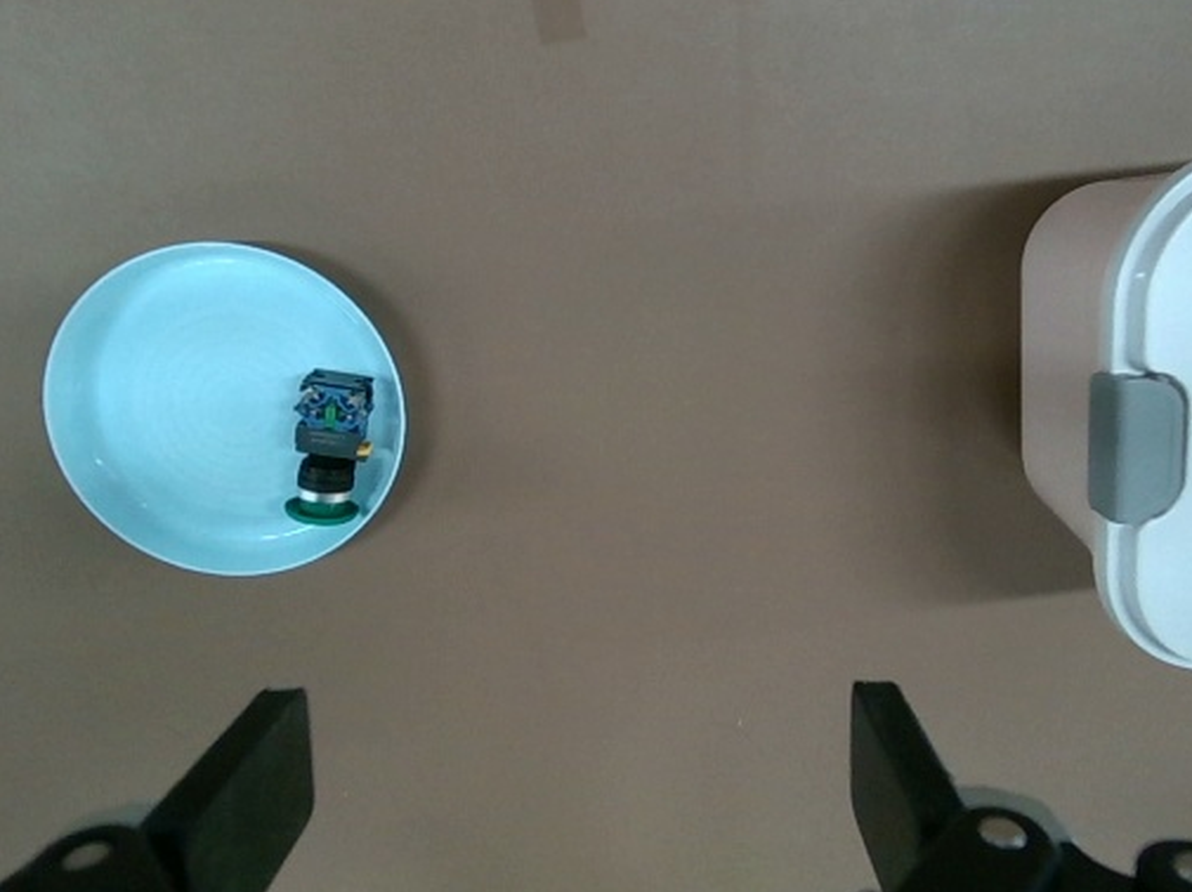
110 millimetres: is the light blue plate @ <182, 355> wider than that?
yes
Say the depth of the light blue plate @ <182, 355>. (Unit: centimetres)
48.9 centimetres
